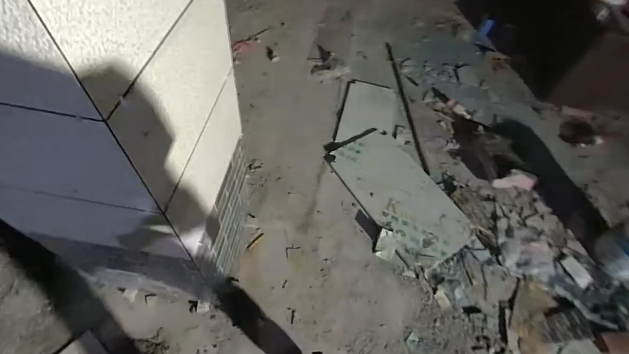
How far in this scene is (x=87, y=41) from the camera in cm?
42.8

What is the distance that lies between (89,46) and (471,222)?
1.843 meters

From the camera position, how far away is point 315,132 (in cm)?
207.7

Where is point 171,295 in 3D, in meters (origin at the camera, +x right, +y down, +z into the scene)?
(-0.649, 0.536, 1.484)

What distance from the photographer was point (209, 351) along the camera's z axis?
1.411 meters

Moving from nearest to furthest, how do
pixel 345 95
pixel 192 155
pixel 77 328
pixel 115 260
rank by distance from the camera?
1. pixel 192 155
2. pixel 115 260
3. pixel 77 328
4. pixel 345 95

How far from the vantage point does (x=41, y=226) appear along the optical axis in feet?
3.426

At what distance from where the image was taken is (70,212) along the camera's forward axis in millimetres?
1038

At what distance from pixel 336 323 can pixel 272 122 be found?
1.248 m

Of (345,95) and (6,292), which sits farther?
(345,95)

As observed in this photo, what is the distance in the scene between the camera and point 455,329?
4.973 ft

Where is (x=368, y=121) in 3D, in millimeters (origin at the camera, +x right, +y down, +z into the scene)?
(356, -364, 2126)

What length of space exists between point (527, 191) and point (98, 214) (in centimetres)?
212.7

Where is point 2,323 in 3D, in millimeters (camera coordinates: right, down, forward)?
(-1338, 627, 1408)

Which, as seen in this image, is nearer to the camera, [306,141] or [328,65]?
[306,141]

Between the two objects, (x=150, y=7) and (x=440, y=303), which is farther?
(x=440, y=303)

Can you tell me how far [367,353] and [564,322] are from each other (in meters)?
0.991

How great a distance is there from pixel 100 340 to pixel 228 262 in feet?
1.986

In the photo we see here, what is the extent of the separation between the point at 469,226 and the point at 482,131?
2.468ft

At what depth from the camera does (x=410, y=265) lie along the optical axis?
5.386ft

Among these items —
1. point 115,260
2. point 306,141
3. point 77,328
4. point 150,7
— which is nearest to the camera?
point 150,7

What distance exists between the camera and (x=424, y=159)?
78.59 inches

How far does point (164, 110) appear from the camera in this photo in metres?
0.659
